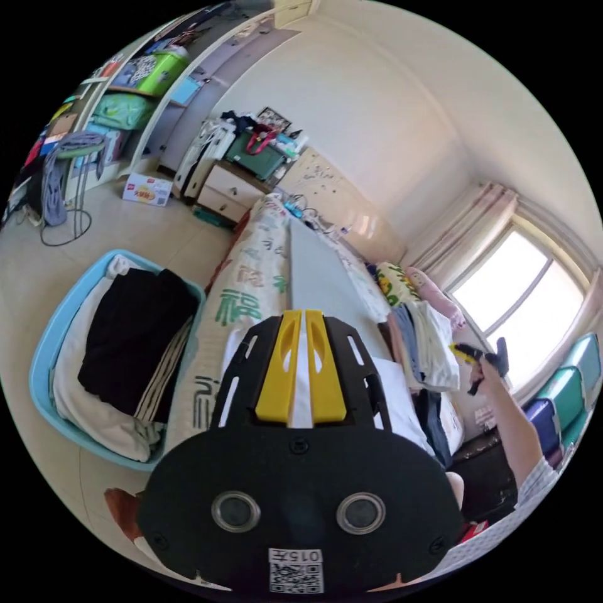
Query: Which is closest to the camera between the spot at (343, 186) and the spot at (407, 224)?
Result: spot at (343, 186)
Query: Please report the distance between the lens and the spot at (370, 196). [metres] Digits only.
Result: 2.18
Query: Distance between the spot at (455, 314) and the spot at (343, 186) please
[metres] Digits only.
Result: 2.07
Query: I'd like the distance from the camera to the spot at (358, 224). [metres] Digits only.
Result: 2.39
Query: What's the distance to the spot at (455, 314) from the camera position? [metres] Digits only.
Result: 1.43
